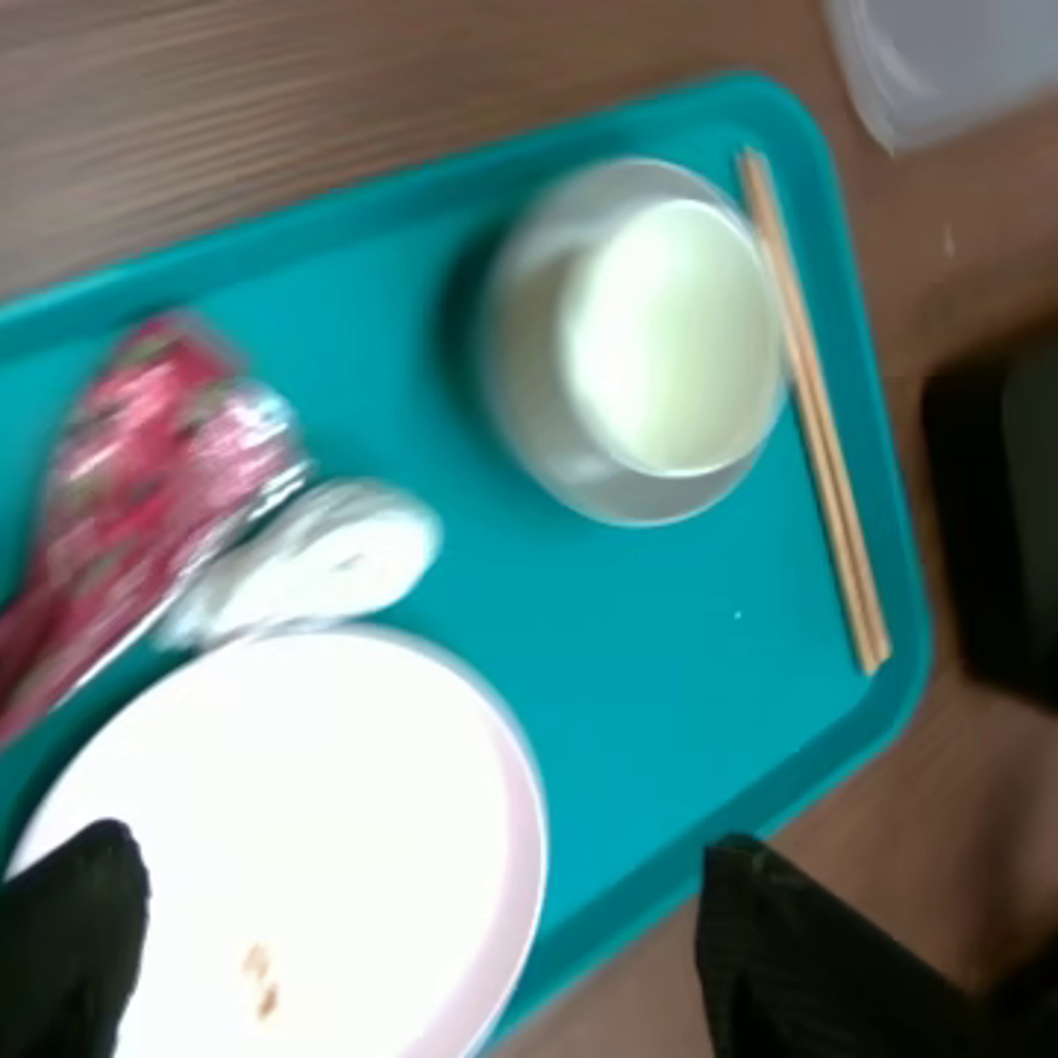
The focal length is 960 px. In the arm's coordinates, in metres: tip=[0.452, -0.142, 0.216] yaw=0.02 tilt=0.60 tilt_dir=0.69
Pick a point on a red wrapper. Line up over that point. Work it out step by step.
Red wrapper: pixel (119, 515)
Spot straight below the gripper: (92, 588)
Gap right in the picture ~ 0.008 m
Gap up in the picture ~ 0.020 m
Picture right, in the arm's axes = (cos(yaw), sin(yaw)) = (cos(0.02), sin(0.02)) = (1.000, 0.020)
Picture up, in the arm's axes = (-sin(yaw), cos(yaw)) = (-0.020, 1.000)
Move = gap right * picture right + gap up * picture up = 0.008 * (1.000, 0.020) + 0.020 * (-0.020, 1.000) = (0.008, 0.020) m
Goal = tip + move = (0.452, -0.142) + (0.008, 0.020) = (0.460, -0.122) m
Length of the move = sqrt(0.008**2 + 0.020**2) = 0.022 m
Lined up already (within 0.02 m)? 0.022 >= 0.02, so no
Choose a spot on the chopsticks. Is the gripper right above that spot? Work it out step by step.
Chopsticks: pixel (812, 412)
Spot straight below the gripper: (92, 588)
Gap right in the picture ~ 0.305 m
Gap up in the picture ~ 0.057 m
Picture right, in the arm's axes = (cos(yaw), sin(yaw)) = (cos(0.02), sin(0.02)) = (1.000, 0.020)
Picture up, in the arm's axes = (-sin(yaw), cos(yaw)) = (-0.020, 1.000)
Move = gap right * picture right + gap up * picture up = 0.305 * (1.000, 0.020) + 0.057 * (-0.020, 1.000) = (0.304, 0.063) m
Goal = tip + move = (0.452, -0.142) + (0.304, 0.063) = (0.756, -0.079) m
Length of the move = sqrt(0.304**2 + 0.063**2) = 0.310 m
Lined up (within 0.02 m)? 0.310 >= 0.02, so no
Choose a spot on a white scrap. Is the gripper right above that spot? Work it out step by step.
White scrap: pixel (321, 559)
Spot straight below the gripper: (92, 588)
Gap right in the picture ~ 0.063 m
Gap up in the picture ~ 0.007 m
Picture right, in the arm's axes = (cos(yaw), sin(yaw)) = (cos(0.02), sin(0.02)) = (1.000, 0.020)
Picture up, in the arm's axes = (-sin(yaw), cos(yaw)) = (-0.020, 1.000)
Move = gap right * picture right + gap up * picture up = 0.063 * (1.000, 0.020) + 0.007 * (-0.020, 1.000) = (0.063, 0.008) m
Goal = tip + move = (0.452, -0.142) + (0.063, 0.008) = (0.515, -0.134) m
Length of the move = sqrt(0.063**2 + 0.008**2) = 0.064 m
Lined up (within 0.02 m)? 0.064 >= 0.02, so no
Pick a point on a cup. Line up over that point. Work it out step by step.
Cup: pixel (677, 333)
Spot straight below the gripper: (92, 588)
Gap right in the picture ~ 0.151 m
Gap up in the picture ~ 0.074 m
Picture right, in the arm's axes = (cos(yaw), sin(yaw)) = (cos(0.02), sin(0.02)) = (1.000, 0.020)
Picture up, in the arm's axes = (-sin(yaw), cos(yaw)) = (-0.020, 1.000)
Move = gap right * picture right + gap up * picture up = 0.151 * (1.000, 0.020) + 0.074 * (-0.020, 1.000) = (0.150, 0.077) m
Goal = tip + move = (0.452, -0.142) + (0.150, 0.077) = (0.602, -0.065) m
Length of the move = sqrt(0.150**2 + 0.077**2) = 0.169 m
Lined up already (within 0.02 m)? 0.169 >= 0.02, so no
